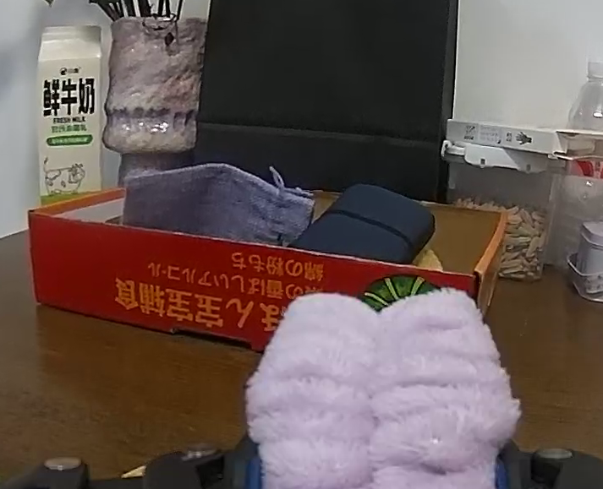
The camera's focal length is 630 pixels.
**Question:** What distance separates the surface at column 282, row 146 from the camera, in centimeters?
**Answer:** 62.0cm

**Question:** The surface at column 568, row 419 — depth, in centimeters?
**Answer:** 31.6cm

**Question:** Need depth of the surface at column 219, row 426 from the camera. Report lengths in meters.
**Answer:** 0.306m

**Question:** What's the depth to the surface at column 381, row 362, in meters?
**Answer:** 0.119m

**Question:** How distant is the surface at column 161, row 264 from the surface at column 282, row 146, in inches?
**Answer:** 10.0in

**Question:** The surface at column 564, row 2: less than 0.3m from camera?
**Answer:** nope

